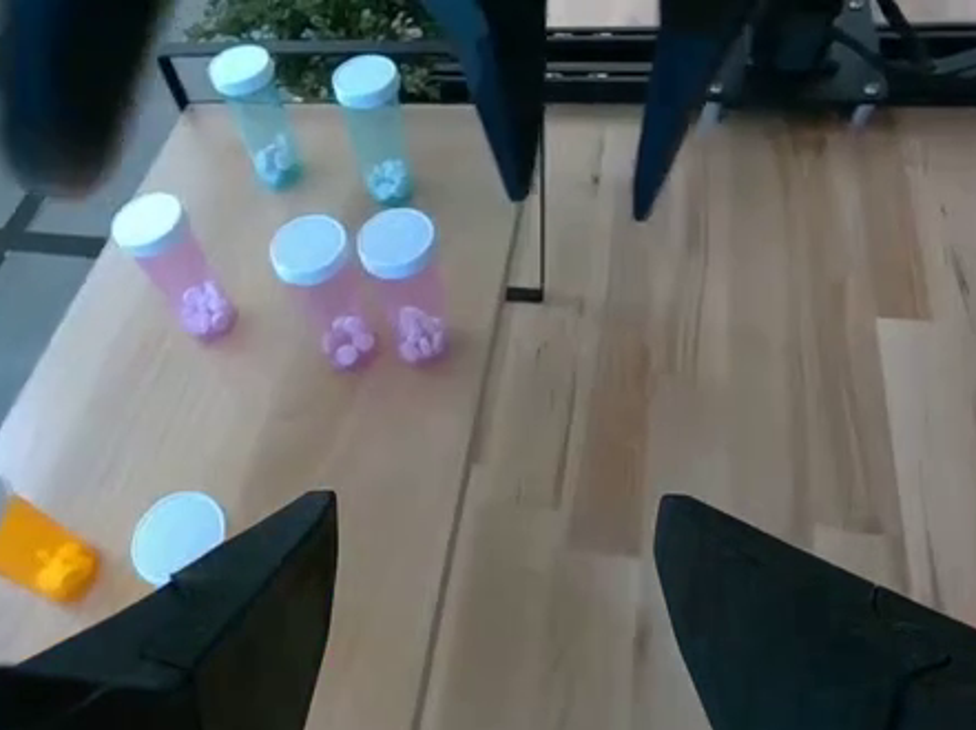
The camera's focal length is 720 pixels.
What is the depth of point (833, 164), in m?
0.506
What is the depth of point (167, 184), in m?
0.364
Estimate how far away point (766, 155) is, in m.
0.520
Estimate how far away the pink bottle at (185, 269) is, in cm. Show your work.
Actual size ≈ 6.3 cm
Edges: (132, 202), (231, 327)
Apparent size = √((231 - 132)² + (327 - 202)²) = 159 px
Depth = focal length · actual size / apparent size = 720 · 6.3 / 159 = 28.5 cm
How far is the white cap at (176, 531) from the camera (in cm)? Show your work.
Actual size ≈ 2.6 cm
Edges: (133, 563), (215, 503)
Apparent size = √((215 - 133)² + (563 - 503)²) = 102 px
Depth = focal length · actual size / apparent size = 720 · 2.6 / 102 = 18.4 cm
